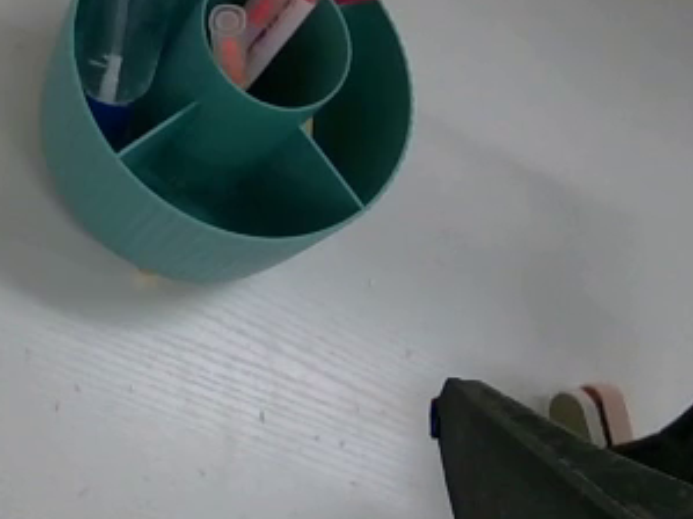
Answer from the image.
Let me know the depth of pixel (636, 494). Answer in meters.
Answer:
0.098 m
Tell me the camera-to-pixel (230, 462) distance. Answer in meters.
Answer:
0.410 m
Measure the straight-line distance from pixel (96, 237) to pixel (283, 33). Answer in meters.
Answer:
0.115 m
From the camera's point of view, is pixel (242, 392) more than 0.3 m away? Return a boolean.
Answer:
true
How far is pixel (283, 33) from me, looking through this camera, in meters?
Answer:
0.357 m
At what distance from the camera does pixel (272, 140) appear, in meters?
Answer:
0.360 m
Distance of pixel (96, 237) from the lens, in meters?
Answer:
0.379 m
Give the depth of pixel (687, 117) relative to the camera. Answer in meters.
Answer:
0.621 m
